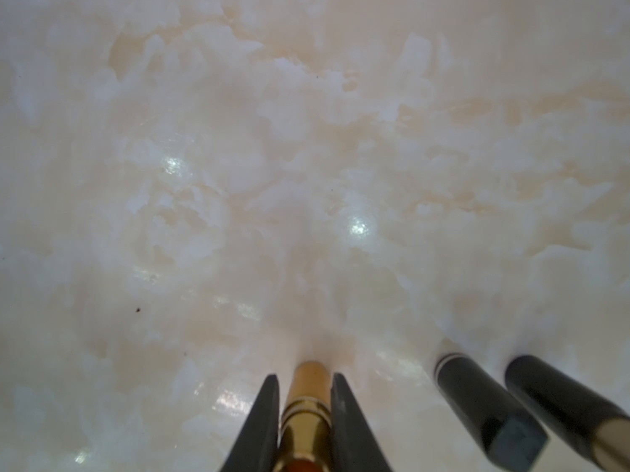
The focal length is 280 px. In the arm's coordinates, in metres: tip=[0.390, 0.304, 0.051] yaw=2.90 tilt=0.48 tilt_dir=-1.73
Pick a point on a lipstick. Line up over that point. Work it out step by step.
Lipstick: at (305, 419)
Where the gripper would land: (305, 394)
Offset right in the picture ≈ 0.000 m
Offset up in the picture ≈ -0.002 m
Picture right, in the arm's axes = (cos(yaw), sin(yaw)) = (cos(2.90), sin(2.90)) = (-0.971, 0.239)
Picture up, in the arm's axes = (-sin(yaw), cos(yaw)) = (-0.239, -0.971)
Move = offset right · picture right + offset up · picture up = 0.000 · (-0.971, 0.239) + (-0.002) · (-0.239, -0.971) = (0.000, 0.002) m
Goal = tip + move = (0.390, 0.304) + (0.000, 0.002) = (0.390, 0.306) m
Length of the move = √(0.000² + 0.002²) = 0.002 m
Lined up before moving (within 0.02 m)? 0.002 < 0.02, so yes
